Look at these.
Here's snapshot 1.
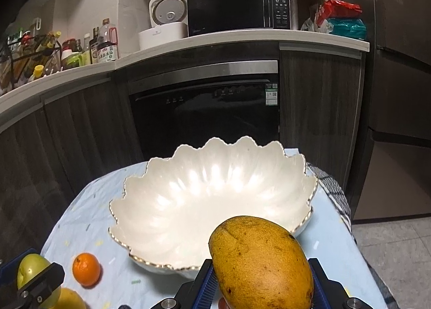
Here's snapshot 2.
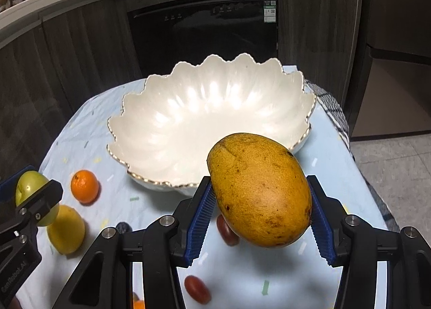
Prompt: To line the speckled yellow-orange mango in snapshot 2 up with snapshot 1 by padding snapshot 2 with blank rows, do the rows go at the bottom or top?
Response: Top

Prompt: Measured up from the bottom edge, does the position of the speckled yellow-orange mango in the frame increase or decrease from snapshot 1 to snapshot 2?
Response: Increase

